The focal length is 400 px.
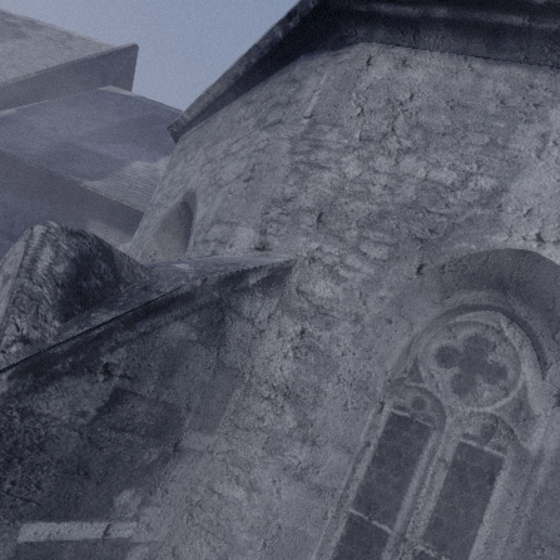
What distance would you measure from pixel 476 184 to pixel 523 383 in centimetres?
114

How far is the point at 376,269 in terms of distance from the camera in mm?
2372

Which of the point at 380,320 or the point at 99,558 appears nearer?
the point at 99,558

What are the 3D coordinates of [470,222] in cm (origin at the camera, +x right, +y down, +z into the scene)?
(103, -30, 239)

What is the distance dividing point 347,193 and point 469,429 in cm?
152

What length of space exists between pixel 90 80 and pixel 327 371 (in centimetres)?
1334

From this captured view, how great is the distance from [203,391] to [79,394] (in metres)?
0.66

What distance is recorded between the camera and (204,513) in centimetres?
203

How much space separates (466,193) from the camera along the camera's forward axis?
245 centimetres

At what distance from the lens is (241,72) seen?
3.76 meters

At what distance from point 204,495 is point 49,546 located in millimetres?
809

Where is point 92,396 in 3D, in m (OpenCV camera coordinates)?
(-0.78, 0.48, 1.54)

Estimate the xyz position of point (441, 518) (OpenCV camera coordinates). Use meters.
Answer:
(0.86, 1.29, 2.11)

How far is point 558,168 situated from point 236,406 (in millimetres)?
2184

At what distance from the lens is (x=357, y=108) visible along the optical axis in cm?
277

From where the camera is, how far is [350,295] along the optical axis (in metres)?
2.34

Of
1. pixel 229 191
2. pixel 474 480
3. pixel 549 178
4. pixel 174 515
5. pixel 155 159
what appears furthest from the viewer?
pixel 155 159

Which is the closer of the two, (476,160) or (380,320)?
(380,320)

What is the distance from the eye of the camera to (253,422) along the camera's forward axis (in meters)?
2.16

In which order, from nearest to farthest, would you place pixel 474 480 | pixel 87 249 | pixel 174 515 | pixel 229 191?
pixel 87 249 → pixel 174 515 → pixel 474 480 → pixel 229 191

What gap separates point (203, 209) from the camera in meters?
3.20

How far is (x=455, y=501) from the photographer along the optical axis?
2.13 meters

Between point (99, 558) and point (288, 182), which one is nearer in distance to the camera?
point (99, 558)
